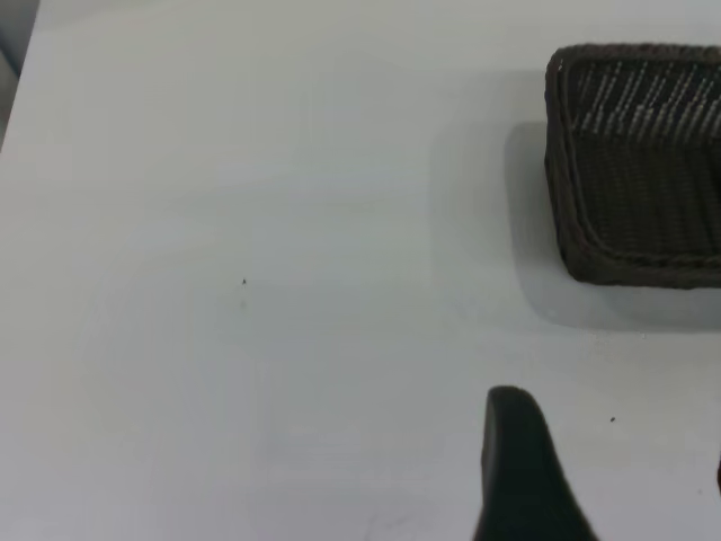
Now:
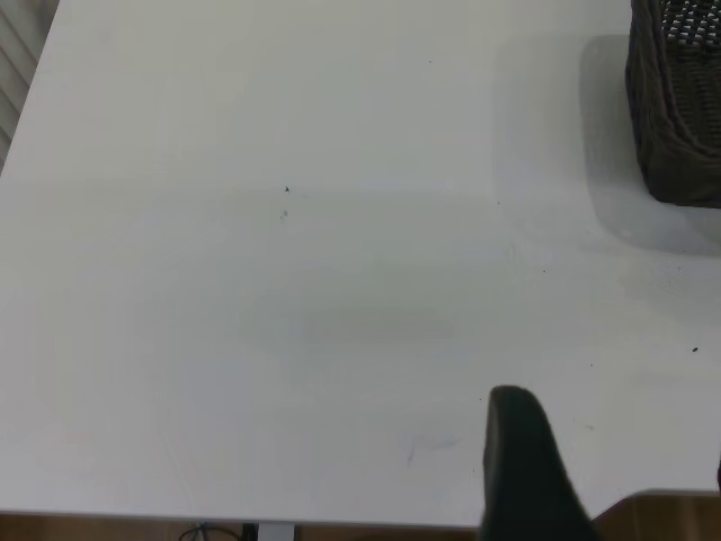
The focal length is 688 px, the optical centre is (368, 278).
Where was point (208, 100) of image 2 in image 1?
[164, 196]
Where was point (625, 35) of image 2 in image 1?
[544, 124]
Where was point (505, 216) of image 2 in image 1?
[443, 300]
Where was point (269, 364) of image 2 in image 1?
[233, 455]
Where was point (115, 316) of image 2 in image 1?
[84, 415]
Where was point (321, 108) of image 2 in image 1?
[271, 201]
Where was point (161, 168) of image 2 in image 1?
[121, 266]
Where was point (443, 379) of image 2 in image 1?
[393, 459]
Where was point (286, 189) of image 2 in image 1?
[242, 282]
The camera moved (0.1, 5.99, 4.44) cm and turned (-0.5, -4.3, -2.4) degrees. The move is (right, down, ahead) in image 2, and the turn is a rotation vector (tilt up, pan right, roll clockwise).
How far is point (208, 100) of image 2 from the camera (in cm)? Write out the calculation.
Same point in image 1: (164, 196)
Lens distortion: small
Corrected for the turn = (164, 196) rotated by (0.5, 4.3, 2.4) degrees = (222, 184)
Disparity in y = 184 - 100 = 84 px
Pixels from centre = 184 - 278 = -94 px
Depth = (focal length * move down - pixels from centre * move ahead) / disparity = (688 * 5.99 - (-94) * 4.44) / 84 = (4121.12 - (-417.36)) / 84 = 4538.48 / 84 = 54.0 cm
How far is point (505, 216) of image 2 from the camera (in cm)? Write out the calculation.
Same point in image 1: (443, 300)
Lens distortion: small
Corrected for the turn = (443, 300) rotated by (0.5, 4.3, 2.4) degrees = (495, 298)
Disparity in y = 298 - 216 = 82 px
Pixels from centre = 298 - 278 = 20 px
Depth = (focal length * move down - pixels from centre * move ahead) / disparity = (688 * 5.99 - 20 * 4.44) / 82 = (4121.12 - 88.8) / 82 = 4032.32 / 82 = 49.2 cm
